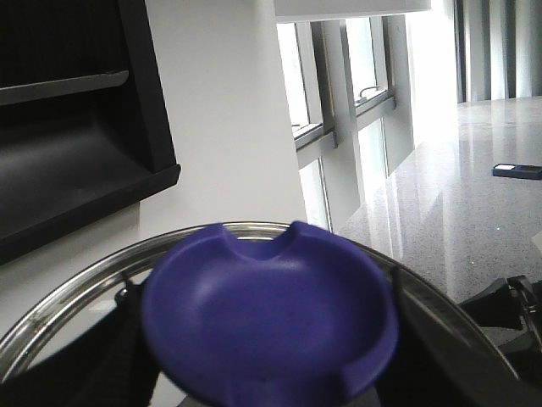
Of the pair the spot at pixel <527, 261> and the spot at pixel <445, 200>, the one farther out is the spot at pixel <445, 200>.
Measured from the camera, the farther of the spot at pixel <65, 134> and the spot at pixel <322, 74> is the spot at pixel <322, 74>.
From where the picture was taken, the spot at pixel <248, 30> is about 67 centimetres away.
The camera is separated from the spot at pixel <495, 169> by 117 centimetres.
